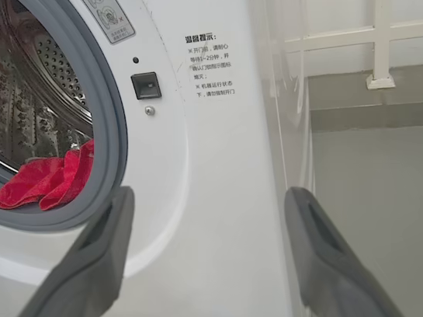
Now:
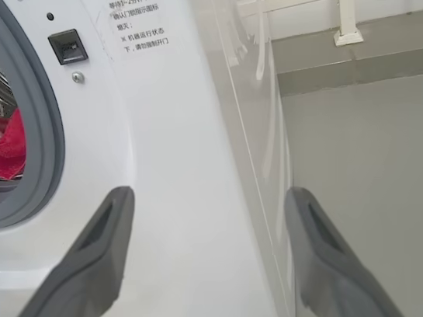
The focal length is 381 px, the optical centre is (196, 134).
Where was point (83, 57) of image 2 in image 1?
[157, 95]
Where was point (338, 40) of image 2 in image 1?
[370, 84]
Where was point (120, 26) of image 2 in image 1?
[196, 76]
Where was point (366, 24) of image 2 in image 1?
[399, 70]
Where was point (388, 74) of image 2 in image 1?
[417, 122]
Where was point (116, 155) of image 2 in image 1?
[171, 178]
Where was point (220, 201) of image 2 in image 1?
[259, 230]
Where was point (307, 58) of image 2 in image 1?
[338, 98]
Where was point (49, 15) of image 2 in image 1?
[135, 59]
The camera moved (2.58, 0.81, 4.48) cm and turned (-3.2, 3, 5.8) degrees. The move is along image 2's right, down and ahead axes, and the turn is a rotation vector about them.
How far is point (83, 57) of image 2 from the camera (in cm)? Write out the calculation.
Match in image 1: (157, 95)
Lens distortion: small
Without the rotation = (157, 95) rotated by (3.2, -3, -5.8) degrees = (132, 78)
Shift in x = 132 - 83 = 49 px
Pixels from centre = 132 - 196 = -64 px
Depth = (focal length * move right - pixels from centre * move ahead) / shift = (381 * 2.58 - (-64) * 4.48) / 49 = (982.98 - (-286.72)) / 49 = 1269.7 / 49 = 25.9 cm
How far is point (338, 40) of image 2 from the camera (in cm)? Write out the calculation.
Match in image 1: (370, 84)
Lens distortion: small
Without the rotation = (370, 84) rotated by (3.2, -3, -5.8) degrees = (341, 47)
Shift in y = 47 - 40 = 7 px, too small to triangulate
Estimated depth ≈ 97.5 cm
